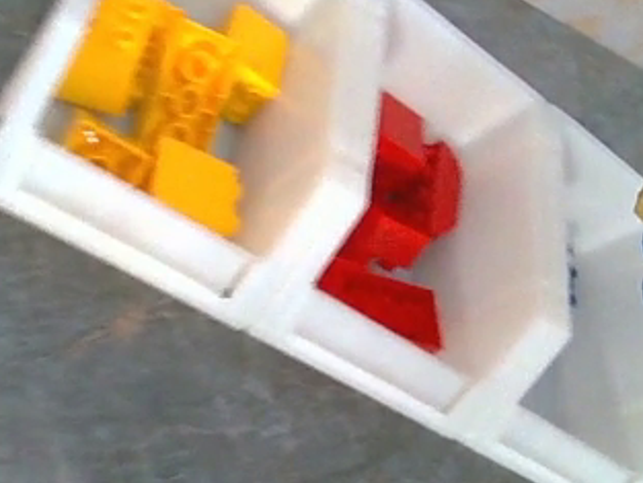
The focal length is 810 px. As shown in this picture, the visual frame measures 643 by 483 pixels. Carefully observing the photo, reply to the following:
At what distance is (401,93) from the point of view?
443 millimetres

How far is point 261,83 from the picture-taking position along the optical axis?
38.3 cm

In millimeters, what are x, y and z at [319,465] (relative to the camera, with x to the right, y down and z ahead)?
(-1, 99, 353)

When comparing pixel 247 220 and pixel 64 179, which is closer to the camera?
pixel 64 179

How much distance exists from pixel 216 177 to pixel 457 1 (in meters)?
0.349

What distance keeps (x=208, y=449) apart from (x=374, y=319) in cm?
10.6

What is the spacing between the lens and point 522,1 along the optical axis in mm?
692

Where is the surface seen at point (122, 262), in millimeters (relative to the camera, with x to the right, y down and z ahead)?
(-74, 7, 295)

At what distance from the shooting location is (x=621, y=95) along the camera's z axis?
0.742 metres

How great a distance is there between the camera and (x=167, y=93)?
1.166 feet

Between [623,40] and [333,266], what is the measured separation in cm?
54.1

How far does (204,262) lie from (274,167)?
0.063 metres

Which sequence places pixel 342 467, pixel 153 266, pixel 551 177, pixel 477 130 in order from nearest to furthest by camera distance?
pixel 153 266, pixel 342 467, pixel 551 177, pixel 477 130

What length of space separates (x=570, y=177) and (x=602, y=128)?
23.7 cm

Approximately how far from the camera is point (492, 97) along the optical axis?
44.3cm

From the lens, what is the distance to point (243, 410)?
1.108 feet

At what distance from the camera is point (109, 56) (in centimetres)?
33.1

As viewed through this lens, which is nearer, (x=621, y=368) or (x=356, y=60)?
(x=356, y=60)

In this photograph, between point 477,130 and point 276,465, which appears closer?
point 276,465

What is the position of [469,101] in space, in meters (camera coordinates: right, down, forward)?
(0.074, -0.071, 0.445)

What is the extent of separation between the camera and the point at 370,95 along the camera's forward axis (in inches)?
13.80

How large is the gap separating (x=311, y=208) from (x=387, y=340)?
7.1 centimetres

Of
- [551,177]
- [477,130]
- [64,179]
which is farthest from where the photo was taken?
[477,130]
